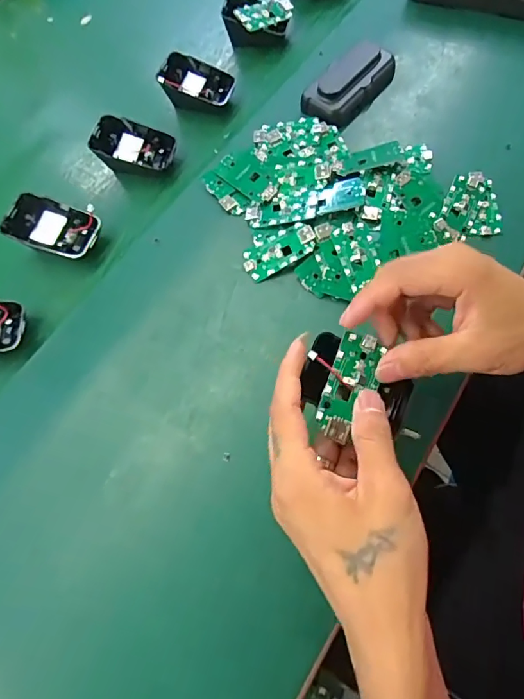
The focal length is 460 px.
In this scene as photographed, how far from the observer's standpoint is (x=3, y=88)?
2.140 ft

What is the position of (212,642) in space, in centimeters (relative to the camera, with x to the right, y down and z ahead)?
(-2.3, 17.8, 33.5)

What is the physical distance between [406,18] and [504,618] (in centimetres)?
63.7

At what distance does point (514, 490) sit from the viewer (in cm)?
48.6

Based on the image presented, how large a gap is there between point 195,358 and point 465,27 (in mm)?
462

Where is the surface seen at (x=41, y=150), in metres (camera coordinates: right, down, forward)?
(-0.308, -0.299, 0.708)

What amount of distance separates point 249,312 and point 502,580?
14.77 inches

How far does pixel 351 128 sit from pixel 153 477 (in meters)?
0.348

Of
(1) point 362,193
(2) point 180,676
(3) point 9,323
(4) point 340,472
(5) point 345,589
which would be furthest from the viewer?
(3) point 9,323

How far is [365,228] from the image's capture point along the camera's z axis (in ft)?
1.212

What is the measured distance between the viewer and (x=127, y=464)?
374 millimetres

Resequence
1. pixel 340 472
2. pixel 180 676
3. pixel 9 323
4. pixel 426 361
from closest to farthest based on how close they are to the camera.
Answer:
pixel 426 361 < pixel 340 472 < pixel 180 676 < pixel 9 323

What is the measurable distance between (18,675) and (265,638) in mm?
151

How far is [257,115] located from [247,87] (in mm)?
53

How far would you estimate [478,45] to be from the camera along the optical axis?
427mm

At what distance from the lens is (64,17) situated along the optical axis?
72.9 centimetres

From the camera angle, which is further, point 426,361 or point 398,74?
point 398,74

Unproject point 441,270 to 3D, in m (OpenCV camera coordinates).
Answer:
(0.104, -0.046, 0.244)

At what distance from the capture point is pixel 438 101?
0.417 metres

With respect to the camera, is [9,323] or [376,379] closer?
[376,379]

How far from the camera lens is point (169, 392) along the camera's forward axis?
0.380 m

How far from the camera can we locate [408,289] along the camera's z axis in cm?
25.1

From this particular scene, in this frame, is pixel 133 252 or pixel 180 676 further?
pixel 133 252
